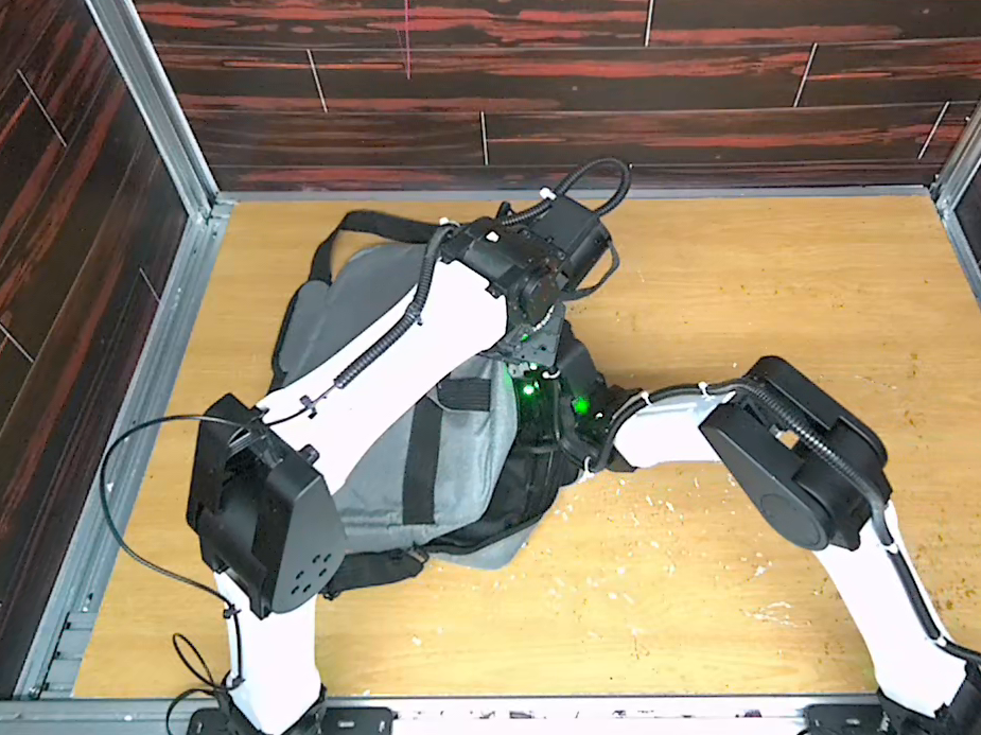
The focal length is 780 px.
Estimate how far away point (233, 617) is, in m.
0.541
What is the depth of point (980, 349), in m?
1.050
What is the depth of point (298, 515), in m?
0.452
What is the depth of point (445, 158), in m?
1.190
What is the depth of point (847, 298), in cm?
110.0
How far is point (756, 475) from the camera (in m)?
0.573
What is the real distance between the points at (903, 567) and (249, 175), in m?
1.044
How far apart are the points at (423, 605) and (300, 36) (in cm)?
71.6
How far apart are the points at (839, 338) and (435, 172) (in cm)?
64.3
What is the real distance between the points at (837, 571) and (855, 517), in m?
0.045
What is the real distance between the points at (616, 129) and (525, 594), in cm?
64.7
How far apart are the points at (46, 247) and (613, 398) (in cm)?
65.5
